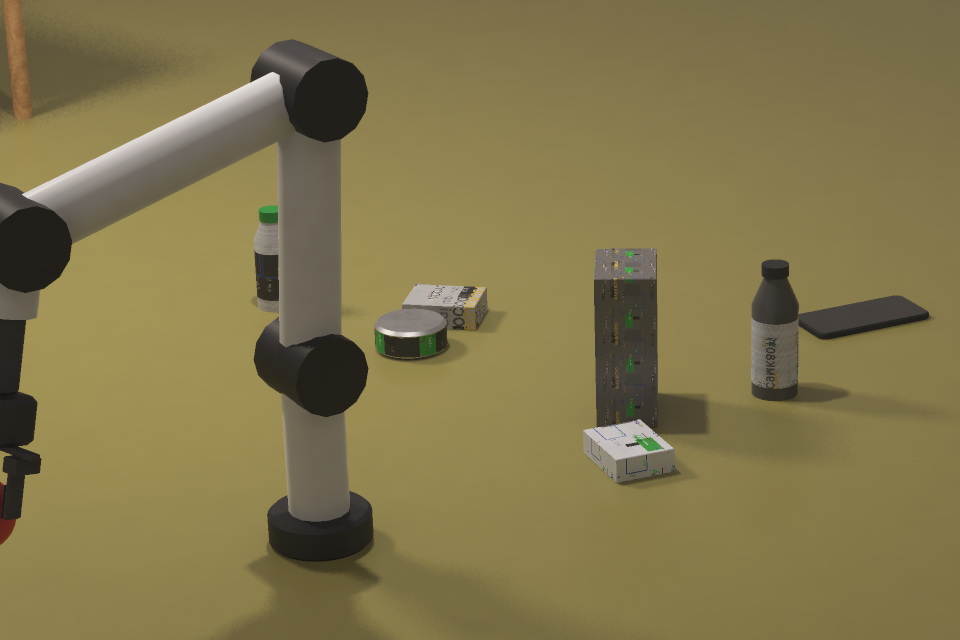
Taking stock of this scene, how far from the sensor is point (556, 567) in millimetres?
2575

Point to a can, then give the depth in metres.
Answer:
(410, 334), 3.076 metres

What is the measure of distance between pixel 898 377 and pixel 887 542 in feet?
1.40

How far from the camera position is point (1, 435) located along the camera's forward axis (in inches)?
93.75

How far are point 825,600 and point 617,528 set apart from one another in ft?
0.83

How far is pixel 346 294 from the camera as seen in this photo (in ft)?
10.83

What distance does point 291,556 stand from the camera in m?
2.61

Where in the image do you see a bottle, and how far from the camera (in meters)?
(774, 335), 2.911 meters

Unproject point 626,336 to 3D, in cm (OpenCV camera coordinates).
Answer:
(15.7, 1.8, 284.7)

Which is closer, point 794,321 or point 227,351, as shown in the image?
point 794,321

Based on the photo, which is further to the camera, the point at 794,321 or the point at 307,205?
the point at 794,321

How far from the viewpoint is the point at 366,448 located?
285.7 cm

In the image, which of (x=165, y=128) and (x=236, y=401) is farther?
(x=236, y=401)

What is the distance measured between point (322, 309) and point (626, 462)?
0.40m

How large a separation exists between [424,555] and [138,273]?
92.4 cm

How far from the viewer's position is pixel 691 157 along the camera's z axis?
3773 mm

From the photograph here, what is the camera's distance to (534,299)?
3.26 m

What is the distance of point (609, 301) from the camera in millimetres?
2833

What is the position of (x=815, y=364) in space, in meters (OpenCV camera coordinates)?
(0.384, 0.051, 3.036)
